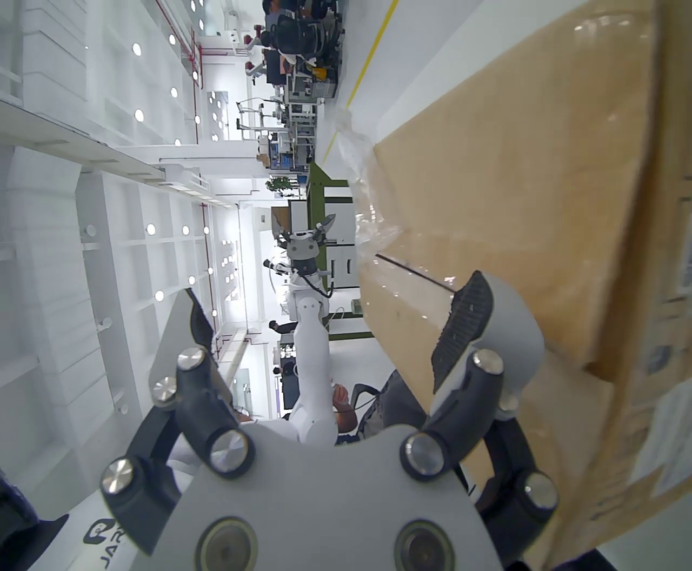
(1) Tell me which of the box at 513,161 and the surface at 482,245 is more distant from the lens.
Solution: the surface at 482,245
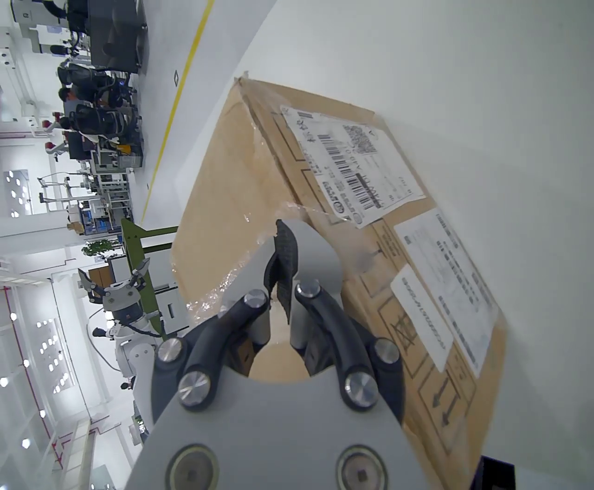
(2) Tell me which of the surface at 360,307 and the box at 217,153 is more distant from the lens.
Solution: the box at 217,153
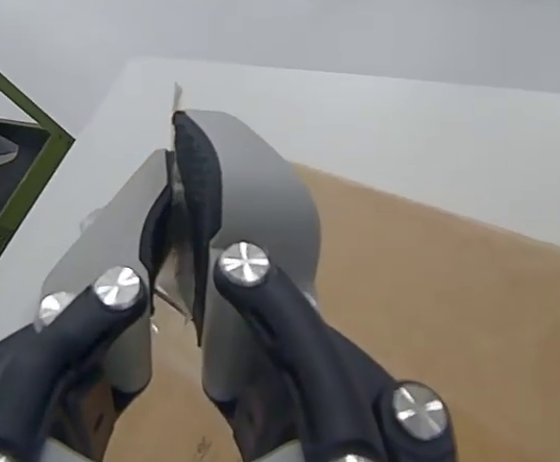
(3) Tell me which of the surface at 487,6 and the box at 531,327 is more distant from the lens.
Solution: the surface at 487,6
